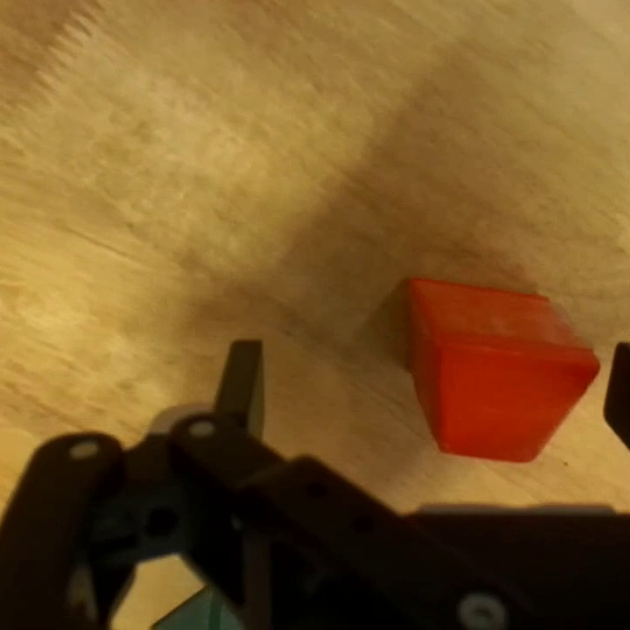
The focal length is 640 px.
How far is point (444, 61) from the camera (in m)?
0.155
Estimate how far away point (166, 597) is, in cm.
21.9
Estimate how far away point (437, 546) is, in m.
0.077
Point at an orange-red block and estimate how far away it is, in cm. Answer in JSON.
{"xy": [506, 368], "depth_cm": 14.5}
